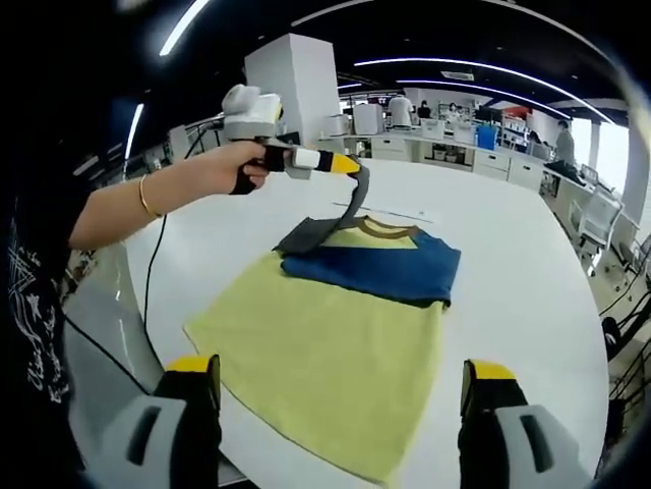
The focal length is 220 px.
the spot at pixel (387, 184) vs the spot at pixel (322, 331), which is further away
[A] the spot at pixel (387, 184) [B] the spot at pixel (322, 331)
[A] the spot at pixel (387, 184)
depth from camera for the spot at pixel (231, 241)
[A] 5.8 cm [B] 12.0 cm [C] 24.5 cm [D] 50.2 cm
[D] 50.2 cm
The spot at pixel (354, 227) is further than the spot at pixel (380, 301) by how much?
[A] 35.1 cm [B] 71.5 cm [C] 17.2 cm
[C] 17.2 cm
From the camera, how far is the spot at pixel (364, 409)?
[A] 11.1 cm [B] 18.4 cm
[B] 18.4 cm
